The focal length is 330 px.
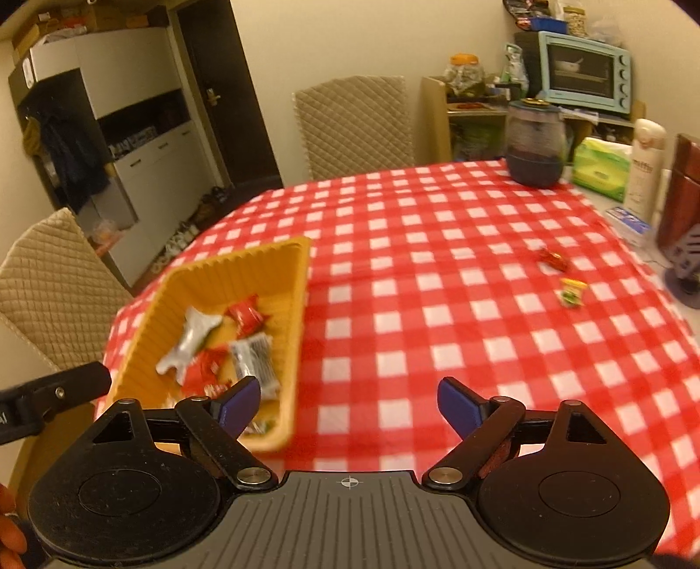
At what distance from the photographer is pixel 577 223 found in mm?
420

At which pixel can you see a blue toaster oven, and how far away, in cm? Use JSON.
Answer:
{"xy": [584, 72], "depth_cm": 77.5}

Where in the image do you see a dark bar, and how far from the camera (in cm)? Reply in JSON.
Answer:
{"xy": [256, 355], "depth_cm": 32.3}

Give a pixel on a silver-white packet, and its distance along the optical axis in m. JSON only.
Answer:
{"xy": [193, 337], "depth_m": 0.368}

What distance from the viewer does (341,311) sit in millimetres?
383

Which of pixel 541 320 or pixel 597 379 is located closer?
pixel 597 379

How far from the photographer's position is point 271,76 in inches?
46.16

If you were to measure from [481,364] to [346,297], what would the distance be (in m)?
0.181

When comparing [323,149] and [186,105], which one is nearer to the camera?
[323,149]

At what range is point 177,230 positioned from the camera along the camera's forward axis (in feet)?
7.875

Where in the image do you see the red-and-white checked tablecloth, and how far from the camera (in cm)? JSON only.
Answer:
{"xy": [416, 263], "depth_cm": 41.8}

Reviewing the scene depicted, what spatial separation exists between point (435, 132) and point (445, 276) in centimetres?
102.1

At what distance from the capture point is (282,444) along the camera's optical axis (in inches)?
7.99

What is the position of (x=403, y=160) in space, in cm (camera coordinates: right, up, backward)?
(21.1, 55.7, -118.7)

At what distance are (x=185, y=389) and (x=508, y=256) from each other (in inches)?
16.80

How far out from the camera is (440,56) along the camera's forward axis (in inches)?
41.51

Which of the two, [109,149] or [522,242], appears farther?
[109,149]

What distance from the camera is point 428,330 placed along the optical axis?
33.6 centimetres

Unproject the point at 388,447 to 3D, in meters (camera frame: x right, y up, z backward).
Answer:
(0.032, -0.120, -0.250)

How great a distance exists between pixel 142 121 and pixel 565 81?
9.473 feet

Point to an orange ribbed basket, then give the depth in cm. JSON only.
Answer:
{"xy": [263, 258], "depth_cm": 40.3}

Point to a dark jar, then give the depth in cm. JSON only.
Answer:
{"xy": [535, 145], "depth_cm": 47.6}

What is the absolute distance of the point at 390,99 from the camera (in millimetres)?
1049
